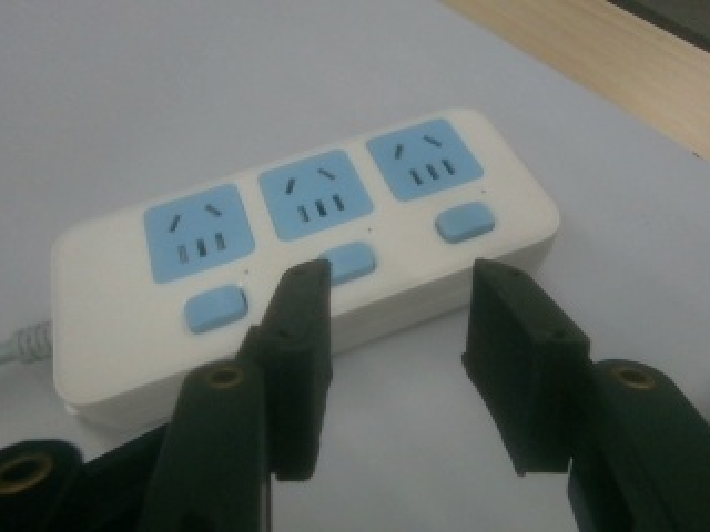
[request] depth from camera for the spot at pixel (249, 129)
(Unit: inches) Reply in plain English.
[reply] Roughly 9.0 inches from the viewpoint.
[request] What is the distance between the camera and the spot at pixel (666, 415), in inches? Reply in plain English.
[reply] It's roughly 2.4 inches from the lens.
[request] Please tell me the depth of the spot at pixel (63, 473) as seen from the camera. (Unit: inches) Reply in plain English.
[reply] Looks like 2.2 inches.
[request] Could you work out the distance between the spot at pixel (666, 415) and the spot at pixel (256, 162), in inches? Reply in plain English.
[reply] Somewhere around 7.5 inches.
